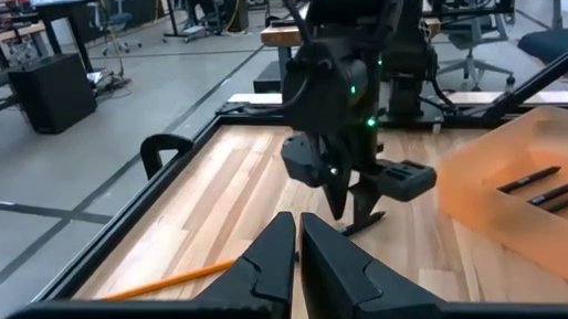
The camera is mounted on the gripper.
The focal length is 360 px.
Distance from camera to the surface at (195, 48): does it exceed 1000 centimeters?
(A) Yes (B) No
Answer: B
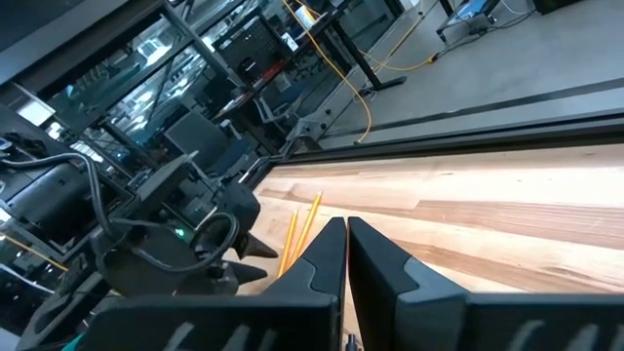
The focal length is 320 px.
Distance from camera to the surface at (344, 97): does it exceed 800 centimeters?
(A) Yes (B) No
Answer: B
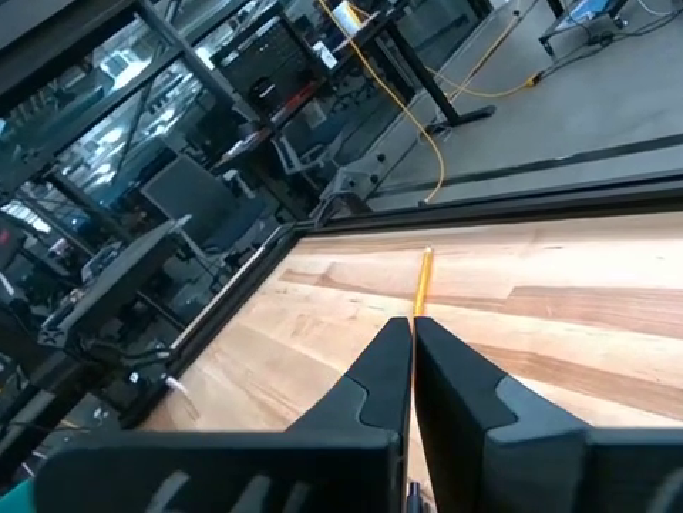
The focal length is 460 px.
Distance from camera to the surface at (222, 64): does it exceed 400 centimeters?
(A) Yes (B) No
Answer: B
